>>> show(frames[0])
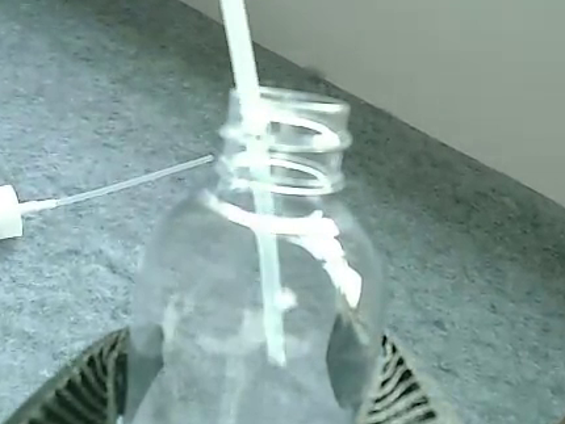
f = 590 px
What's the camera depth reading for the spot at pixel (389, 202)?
Around 0.367 m
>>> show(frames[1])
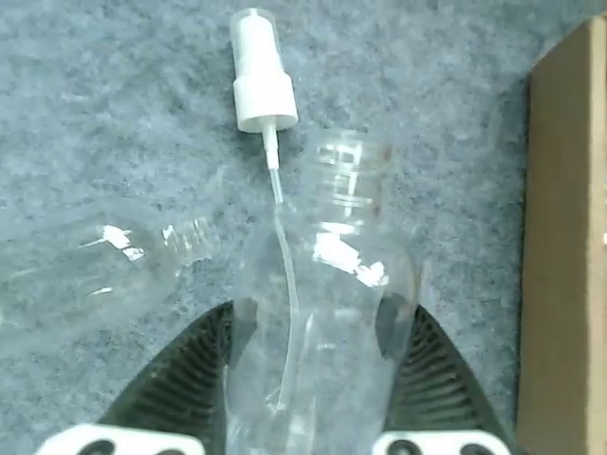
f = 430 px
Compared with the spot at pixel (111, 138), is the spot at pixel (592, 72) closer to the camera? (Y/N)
Y
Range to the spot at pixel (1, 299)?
Around 0.160 m
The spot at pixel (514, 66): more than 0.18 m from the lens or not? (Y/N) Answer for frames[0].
Y
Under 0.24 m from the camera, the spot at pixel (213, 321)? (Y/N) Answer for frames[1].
Y
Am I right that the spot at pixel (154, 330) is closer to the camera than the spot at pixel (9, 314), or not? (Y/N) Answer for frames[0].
Y
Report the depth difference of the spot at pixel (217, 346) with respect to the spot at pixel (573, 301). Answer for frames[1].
Around -0.031 m
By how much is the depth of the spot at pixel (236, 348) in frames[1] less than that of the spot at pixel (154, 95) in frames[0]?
0.274 m
